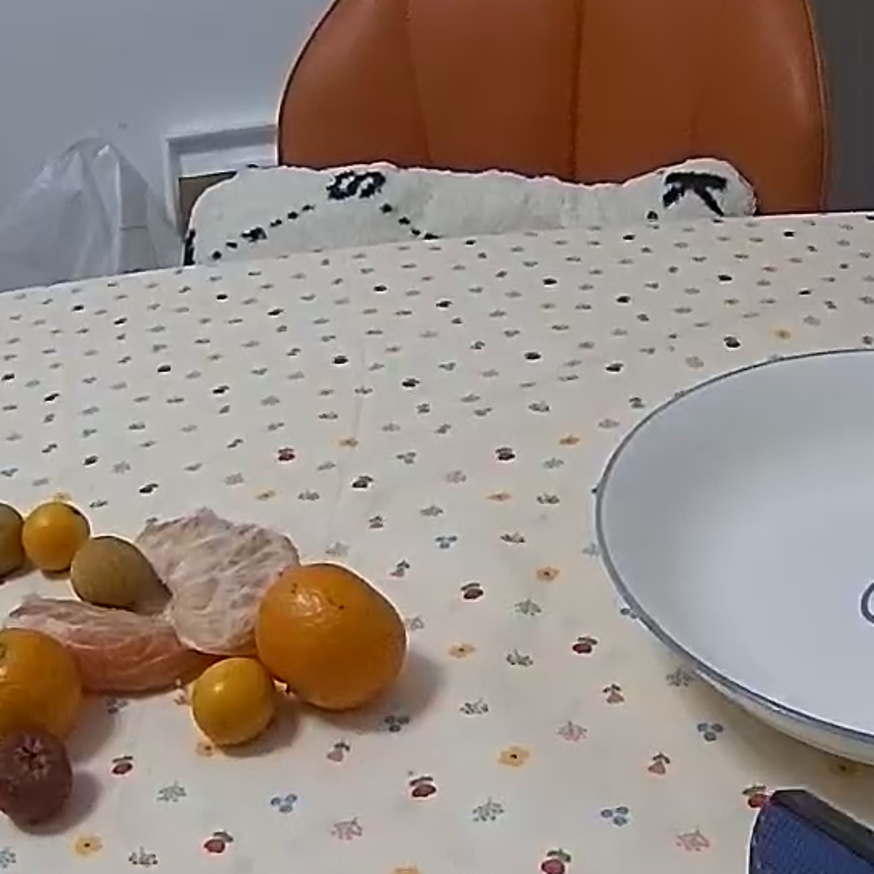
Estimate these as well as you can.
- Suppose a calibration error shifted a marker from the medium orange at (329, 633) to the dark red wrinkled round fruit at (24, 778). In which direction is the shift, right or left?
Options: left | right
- left
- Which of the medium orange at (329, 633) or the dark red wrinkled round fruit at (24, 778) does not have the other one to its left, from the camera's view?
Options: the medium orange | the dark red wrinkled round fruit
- the dark red wrinkled round fruit
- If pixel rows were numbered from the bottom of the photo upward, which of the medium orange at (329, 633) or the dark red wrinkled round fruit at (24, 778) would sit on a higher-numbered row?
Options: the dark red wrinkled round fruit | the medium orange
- the medium orange
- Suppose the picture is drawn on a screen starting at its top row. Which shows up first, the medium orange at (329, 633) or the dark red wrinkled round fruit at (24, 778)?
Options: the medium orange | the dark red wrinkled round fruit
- the medium orange
